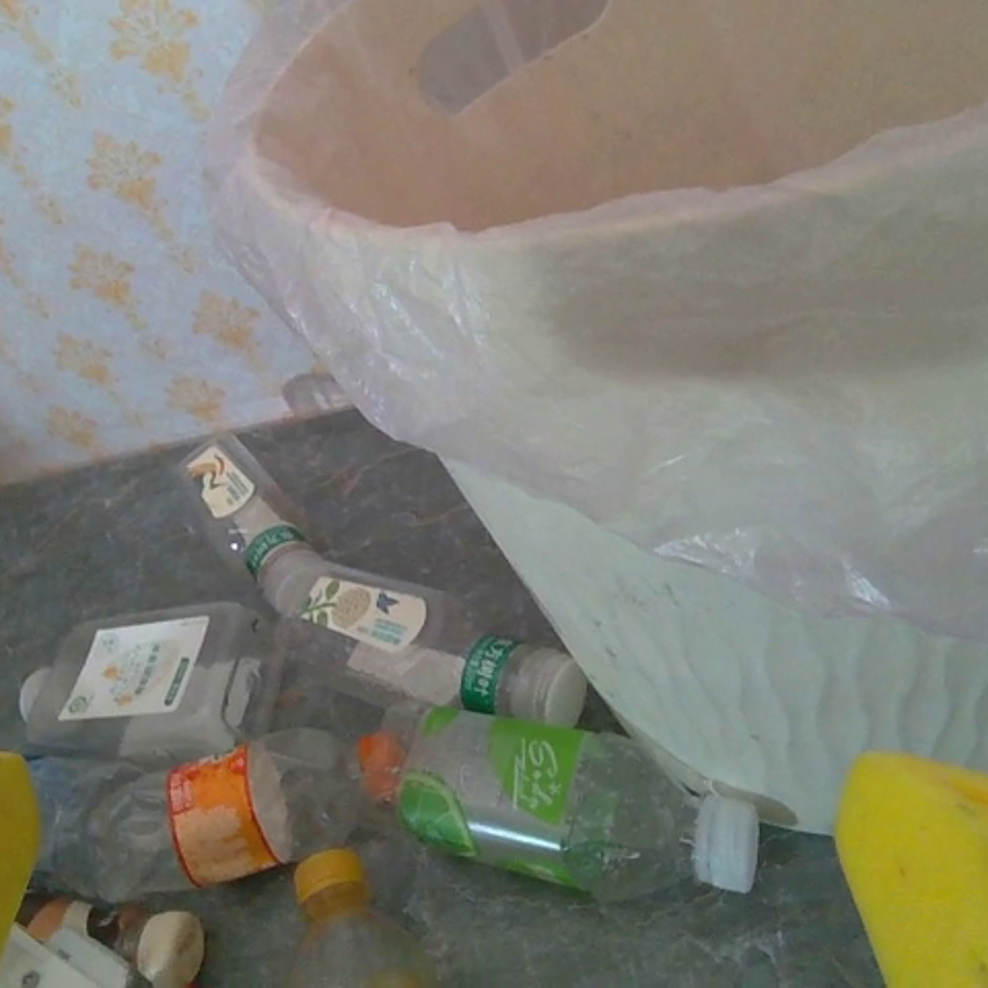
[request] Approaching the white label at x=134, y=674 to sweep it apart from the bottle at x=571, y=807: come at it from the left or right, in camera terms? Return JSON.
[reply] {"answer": "right"}
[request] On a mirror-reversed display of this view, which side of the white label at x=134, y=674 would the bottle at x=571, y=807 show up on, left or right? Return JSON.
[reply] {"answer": "left"}
